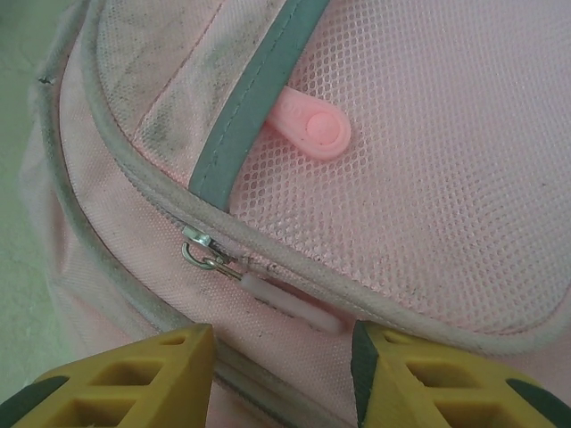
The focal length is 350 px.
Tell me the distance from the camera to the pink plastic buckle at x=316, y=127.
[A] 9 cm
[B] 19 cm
A

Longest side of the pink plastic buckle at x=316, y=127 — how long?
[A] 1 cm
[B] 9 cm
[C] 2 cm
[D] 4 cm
C

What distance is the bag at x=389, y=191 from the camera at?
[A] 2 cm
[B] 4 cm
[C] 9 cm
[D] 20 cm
C

